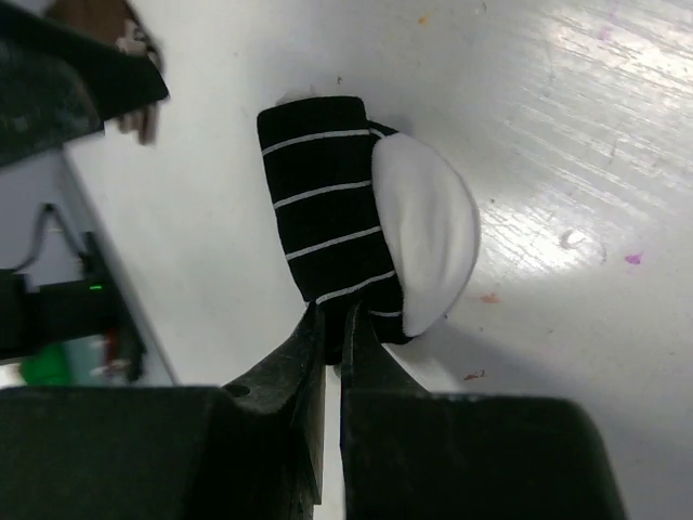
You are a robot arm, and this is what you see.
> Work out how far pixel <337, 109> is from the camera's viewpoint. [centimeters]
14.0 cm.
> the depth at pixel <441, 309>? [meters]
0.142 m.
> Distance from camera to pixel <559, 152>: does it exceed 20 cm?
No.
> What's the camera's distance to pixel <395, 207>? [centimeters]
14.1 cm.
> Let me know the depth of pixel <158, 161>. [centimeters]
32.7 cm.
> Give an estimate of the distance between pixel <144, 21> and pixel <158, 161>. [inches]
4.1 in.
